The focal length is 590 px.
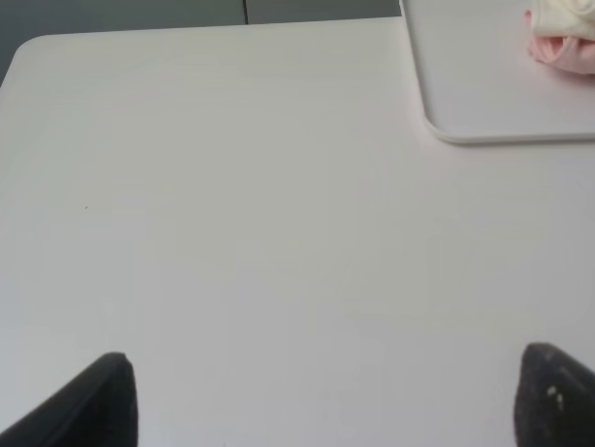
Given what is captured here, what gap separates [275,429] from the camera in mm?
341

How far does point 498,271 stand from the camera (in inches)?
15.90

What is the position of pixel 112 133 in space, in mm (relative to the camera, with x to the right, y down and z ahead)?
(-154, -75, 495)

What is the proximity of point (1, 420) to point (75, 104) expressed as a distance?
27.8 cm

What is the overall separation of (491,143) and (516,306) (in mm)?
153

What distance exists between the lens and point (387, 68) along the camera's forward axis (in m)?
0.543

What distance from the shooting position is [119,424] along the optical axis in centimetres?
11.1

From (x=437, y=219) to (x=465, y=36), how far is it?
0.228m

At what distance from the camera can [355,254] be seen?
0.414 metres

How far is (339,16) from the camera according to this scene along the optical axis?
67.5cm

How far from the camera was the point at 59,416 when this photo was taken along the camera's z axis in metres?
0.094

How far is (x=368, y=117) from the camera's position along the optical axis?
1.649 ft

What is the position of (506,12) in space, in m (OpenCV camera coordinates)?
(0.208, -0.210, 0.589)

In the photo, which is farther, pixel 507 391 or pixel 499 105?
pixel 499 105

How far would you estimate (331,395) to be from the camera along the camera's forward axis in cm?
35.2

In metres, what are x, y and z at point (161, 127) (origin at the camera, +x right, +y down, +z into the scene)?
(-0.115, -0.081, 0.499)

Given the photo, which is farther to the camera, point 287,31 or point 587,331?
point 287,31

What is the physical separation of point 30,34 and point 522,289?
1.886 feet

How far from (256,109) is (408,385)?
0.893ft

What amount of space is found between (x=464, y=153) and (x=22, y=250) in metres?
0.341

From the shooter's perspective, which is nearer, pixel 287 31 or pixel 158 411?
pixel 158 411
